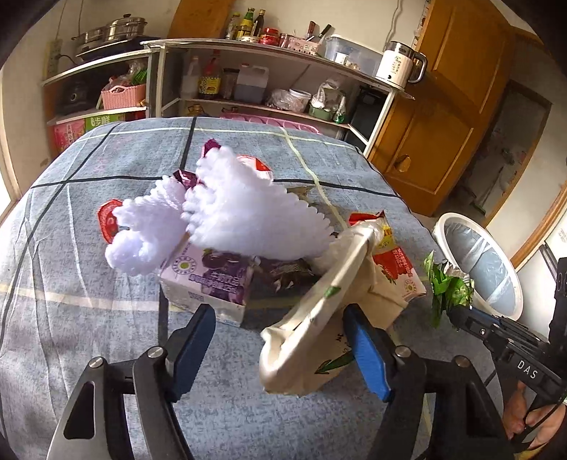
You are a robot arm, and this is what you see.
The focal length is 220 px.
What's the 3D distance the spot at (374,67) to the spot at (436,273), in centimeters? 118 cm
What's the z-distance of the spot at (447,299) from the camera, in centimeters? Maybe 15 cm.
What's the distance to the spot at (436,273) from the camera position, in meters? The spot at (436,273) sits about 0.16 m away.
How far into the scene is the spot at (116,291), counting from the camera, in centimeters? 12 cm.
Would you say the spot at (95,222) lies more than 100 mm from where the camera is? yep
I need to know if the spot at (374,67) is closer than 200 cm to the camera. yep
